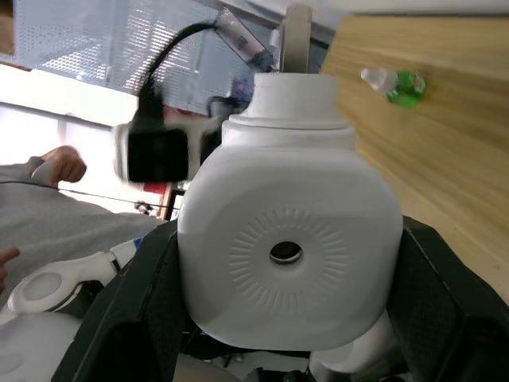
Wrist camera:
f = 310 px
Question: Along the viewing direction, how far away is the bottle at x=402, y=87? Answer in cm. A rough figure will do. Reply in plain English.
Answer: Relative to the camera, the bottle at x=402, y=87 sits at a depth of 37 centimeters.

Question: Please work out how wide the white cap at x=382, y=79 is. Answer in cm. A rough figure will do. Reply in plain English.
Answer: The true width of the white cap at x=382, y=79 is 3 centimeters.

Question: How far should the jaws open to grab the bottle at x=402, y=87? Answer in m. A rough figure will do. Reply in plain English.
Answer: The estimated width of the bottle at x=402, y=87 is 0.03 meters.

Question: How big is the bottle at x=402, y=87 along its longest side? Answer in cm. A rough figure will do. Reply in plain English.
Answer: A ruler laid along the bottle at x=402, y=87 would read about 8 centimeters.

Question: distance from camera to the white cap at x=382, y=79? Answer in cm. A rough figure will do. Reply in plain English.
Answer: In camera coordinates, the white cap at x=382, y=79 has a depth of 37 centimeters.

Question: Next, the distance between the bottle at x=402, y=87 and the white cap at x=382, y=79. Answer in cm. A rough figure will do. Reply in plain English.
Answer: A string stretched from the bottle at x=402, y=87 to the white cap at x=382, y=79 would measure 3 centimeters.

